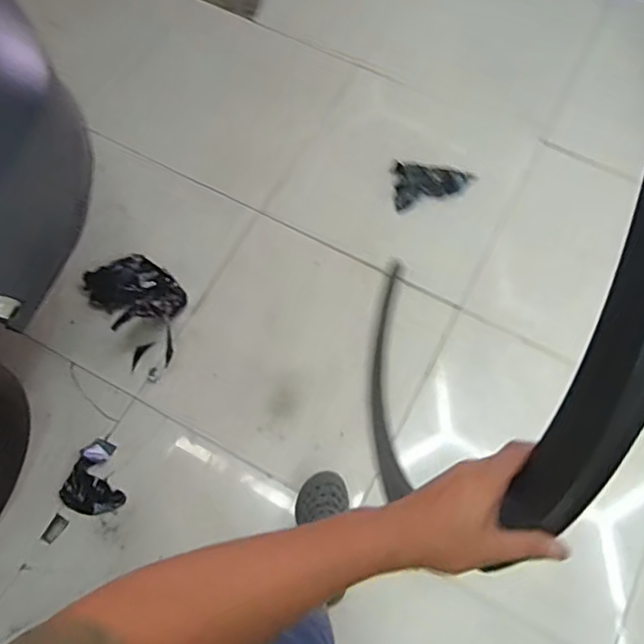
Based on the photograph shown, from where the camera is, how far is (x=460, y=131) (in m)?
1.71

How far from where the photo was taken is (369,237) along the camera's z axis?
63.34 inches

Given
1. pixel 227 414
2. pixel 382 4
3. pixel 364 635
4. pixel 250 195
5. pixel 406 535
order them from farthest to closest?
1. pixel 382 4
2. pixel 250 195
3. pixel 227 414
4. pixel 364 635
5. pixel 406 535

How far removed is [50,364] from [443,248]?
1037mm

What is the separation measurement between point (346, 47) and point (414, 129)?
413mm

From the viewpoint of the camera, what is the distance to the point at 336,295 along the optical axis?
1529mm

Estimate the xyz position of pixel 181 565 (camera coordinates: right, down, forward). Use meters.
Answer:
(-0.098, 0.170, 0.419)

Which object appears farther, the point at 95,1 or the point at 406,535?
the point at 95,1

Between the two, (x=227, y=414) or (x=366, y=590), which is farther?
(x=227, y=414)

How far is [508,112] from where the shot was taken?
1.71m

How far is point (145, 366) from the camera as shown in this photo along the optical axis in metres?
1.50

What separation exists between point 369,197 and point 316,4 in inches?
29.51

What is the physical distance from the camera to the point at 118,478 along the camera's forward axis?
1.41 meters

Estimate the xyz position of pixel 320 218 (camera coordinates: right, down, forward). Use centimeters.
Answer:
(-0.4, -28.5, 164.2)

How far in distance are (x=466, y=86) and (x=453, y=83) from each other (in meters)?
0.04

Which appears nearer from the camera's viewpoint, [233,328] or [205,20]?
[233,328]

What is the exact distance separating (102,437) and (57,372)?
0.654 ft

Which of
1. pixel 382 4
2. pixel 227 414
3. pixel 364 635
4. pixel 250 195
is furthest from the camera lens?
pixel 382 4

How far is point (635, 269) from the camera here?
0.37 metres

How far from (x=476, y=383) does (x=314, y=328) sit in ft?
1.64

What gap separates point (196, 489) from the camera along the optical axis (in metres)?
1.41

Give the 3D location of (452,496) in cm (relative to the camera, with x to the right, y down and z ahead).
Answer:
(9.8, 13.1, 45.3)

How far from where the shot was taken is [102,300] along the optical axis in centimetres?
153.2
